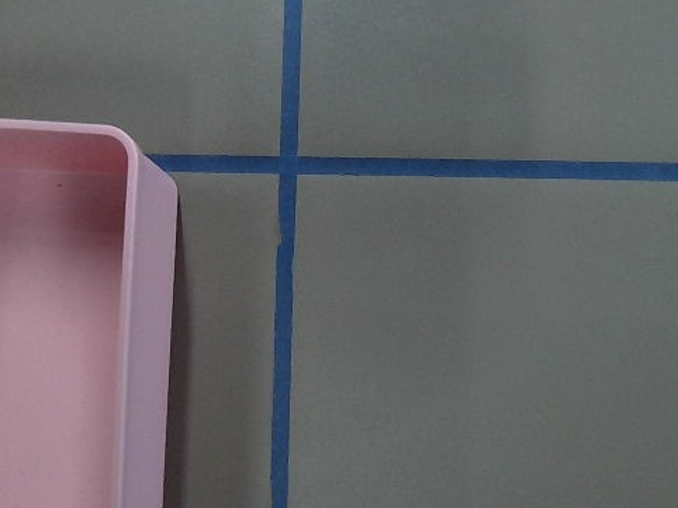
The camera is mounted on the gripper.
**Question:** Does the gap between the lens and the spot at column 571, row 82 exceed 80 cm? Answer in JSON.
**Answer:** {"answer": false}

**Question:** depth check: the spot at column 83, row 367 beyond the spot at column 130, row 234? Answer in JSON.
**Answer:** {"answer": true}

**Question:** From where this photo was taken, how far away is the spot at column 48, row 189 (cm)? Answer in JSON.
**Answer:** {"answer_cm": 37}

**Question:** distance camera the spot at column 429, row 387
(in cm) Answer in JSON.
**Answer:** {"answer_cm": 37}

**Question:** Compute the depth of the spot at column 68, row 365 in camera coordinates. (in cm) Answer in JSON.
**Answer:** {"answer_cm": 37}

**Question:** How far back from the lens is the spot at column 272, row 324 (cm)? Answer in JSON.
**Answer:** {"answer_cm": 37}

